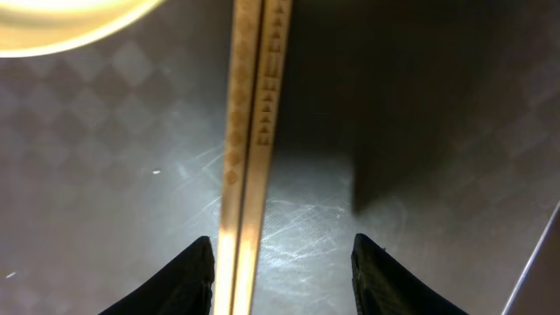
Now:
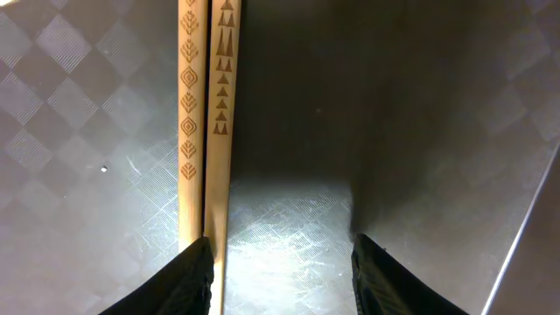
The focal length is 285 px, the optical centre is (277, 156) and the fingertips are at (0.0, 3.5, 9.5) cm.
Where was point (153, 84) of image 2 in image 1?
[205, 99]
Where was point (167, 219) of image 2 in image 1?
[208, 217]
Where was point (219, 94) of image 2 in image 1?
[263, 110]
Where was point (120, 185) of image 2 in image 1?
[170, 185]
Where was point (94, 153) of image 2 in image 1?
[149, 157]
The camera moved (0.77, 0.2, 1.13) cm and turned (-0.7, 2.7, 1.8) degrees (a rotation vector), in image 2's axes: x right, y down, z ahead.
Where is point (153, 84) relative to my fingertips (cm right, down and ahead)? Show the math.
Match in image 1: (205, 99)
Lens distortion: small
Without the rotation = (205, 99) rotated by (0.7, -2.7, -1.8) degrees = (188, 97)
Disparity in x = 188 − 153 = 35 px
Pixels from centre = 188 − 277 = -89 px
Depth = (focal length × move right − pixels from centre × move ahead) / disparity = (285 × 0.77 − (-89) × 1.13) / 35 = (219.45 − (-100.57)) / 35 = 320.02 / 35 = 9.1 cm
Right of the camera = (x − centre x) × depth / focal length = (153 − 277) × 9.1 / 285 = -4.0 cm
Down from the camera = (y − centre y) × depth / focal length = (84 − 156) × 9.1 / 285 = -2.3 cm
From the fingertips = (right, down, depth) − fingertips = (-4.0, -2.3, 9.1) − (0.0, 3.5, 9.5) = (-4.0, -5.8, -0.4) cm
If I closed now, would that point be between the fingertips? no
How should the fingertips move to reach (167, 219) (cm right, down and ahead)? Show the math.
Match in image 1: (208, 217)
Lens distortion: small
Without the rotation = (208, 217) rotated by (0.7, -2.7, -1.8) degrees = (196, 216)
Disparity in x = 196 − 167 = 29 px
Pixels from centre = 196 − 277 = -81 px
Depth = (focal length × move right − pixels from centre × move ahead) / disparity = (285 × 0.77 − (-81) × 1.13) / 29 = (219.45 − (-91.53)) / 29 = 310.98 / 29 = 10.7 cm
Right of the camera = (x − centre x) × depth / focal length = (167 − 277) × 10.7 / 285 = -4.1 cm
Down from the camera = (y − centre y) × depth / focal length = (219 − 156) × 10.7 / 285 = 2.4 cm
From the fingertips = (right, down, depth) − fingertips = (-4.1, 2.4, 10.7) − (0.0, 3.5, 9.5) = (-4.1, -1.1, 1.2) cm
If I closed now, would that point be between the fingertips? no
